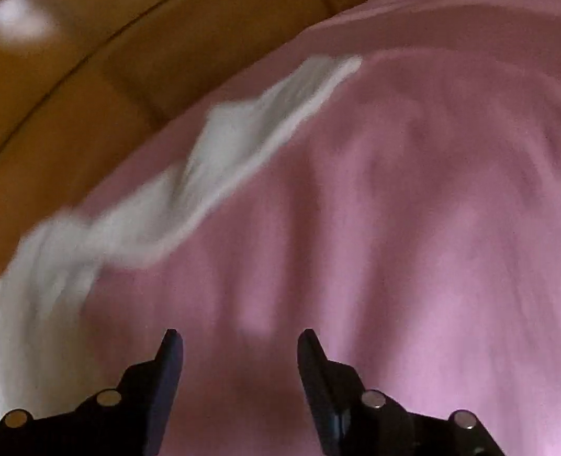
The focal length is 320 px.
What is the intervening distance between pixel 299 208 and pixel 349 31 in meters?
0.300

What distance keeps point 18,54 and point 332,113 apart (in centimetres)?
42.8

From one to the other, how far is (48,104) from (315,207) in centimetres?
42.9

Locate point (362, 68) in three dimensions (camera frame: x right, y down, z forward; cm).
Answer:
(7.6, -14.1, 25.5)

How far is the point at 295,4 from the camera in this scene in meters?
0.455

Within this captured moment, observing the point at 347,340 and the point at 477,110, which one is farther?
the point at 477,110

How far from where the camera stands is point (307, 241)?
15.9cm

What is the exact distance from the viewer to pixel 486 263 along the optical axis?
0.115 metres

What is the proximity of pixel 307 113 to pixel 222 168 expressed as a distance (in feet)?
0.250

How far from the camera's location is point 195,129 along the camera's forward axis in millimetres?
332

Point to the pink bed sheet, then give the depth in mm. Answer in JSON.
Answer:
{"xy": [446, 223], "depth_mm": 133}

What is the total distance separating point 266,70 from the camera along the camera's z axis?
0.357 metres

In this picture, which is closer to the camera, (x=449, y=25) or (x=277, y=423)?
(x=277, y=423)

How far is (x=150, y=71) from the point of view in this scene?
16.32 inches

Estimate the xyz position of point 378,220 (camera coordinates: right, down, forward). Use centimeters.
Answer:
(4.7, -0.4, 15.0)

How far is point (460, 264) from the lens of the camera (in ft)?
0.394

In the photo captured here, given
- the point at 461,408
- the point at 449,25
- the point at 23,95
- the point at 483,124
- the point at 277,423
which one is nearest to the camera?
the point at 461,408

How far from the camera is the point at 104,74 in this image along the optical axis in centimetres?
38.1
